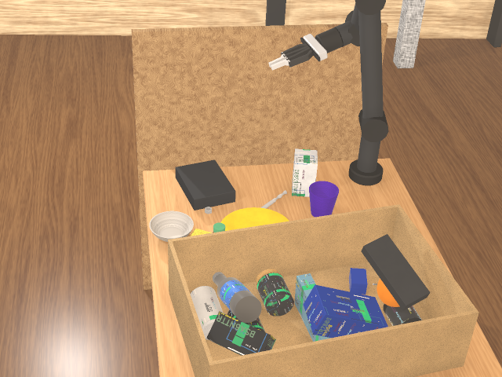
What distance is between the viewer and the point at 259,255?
78.30 inches

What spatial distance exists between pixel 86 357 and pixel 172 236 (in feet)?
2.581

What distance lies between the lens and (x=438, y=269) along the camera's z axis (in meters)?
1.868

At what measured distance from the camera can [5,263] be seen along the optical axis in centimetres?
307.6

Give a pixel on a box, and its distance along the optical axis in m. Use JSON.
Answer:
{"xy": [303, 171], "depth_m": 2.287}

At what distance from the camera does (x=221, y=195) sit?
226.7cm

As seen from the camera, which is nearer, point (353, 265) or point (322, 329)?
point (322, 329)

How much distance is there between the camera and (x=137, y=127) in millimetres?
2580

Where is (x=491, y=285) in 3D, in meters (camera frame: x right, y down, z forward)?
(0.929, 0.374, 3.096)

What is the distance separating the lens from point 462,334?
69.35 inches

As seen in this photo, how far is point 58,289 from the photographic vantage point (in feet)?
9.753

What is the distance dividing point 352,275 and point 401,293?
9.34 inches

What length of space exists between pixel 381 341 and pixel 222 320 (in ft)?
1.112

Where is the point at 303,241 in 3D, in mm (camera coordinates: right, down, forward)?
(133, 133, 2006)

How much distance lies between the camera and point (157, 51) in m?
2.436

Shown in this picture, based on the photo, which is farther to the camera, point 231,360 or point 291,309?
point 291,309

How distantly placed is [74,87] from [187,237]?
2533 millimetres

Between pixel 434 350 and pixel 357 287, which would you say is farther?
pixel 357 287

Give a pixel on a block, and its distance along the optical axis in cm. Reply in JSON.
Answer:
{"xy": [358, 280], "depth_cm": 199.7}
